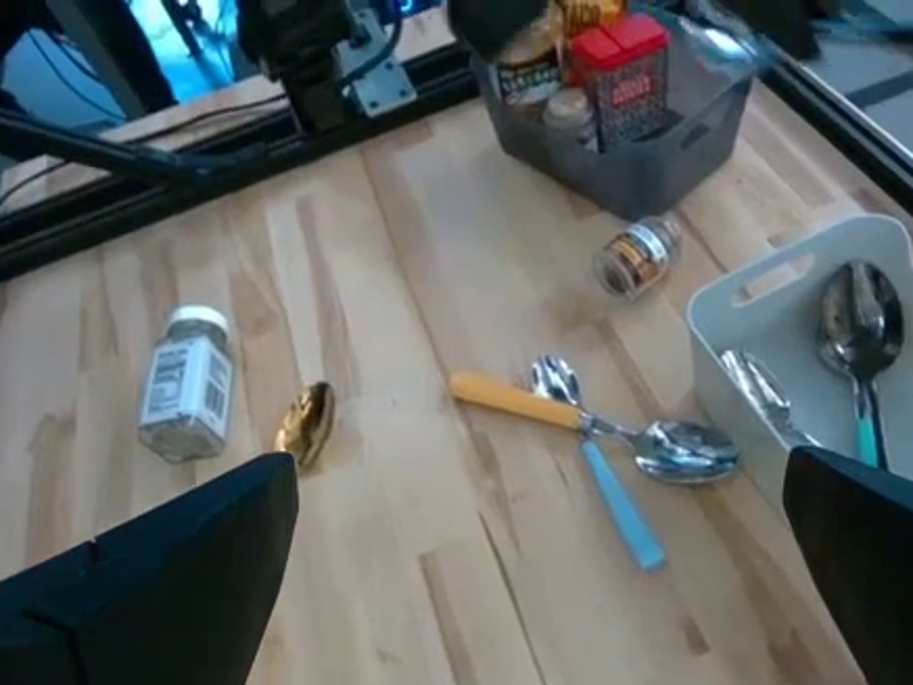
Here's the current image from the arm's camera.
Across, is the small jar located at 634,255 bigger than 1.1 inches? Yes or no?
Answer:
Yes.
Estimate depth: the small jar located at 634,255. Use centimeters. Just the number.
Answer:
45.6
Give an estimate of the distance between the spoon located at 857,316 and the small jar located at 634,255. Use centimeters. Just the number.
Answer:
14.1
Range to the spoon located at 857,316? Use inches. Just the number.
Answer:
15.3
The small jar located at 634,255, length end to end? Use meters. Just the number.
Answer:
0.063
